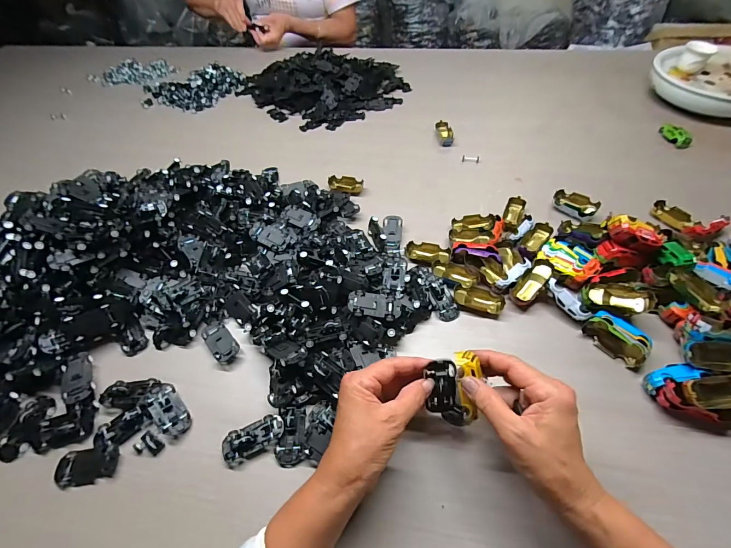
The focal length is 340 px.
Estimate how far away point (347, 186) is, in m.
0.597
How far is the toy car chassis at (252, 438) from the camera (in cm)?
36.0
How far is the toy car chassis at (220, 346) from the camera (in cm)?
43.2
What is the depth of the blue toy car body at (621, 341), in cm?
40.0
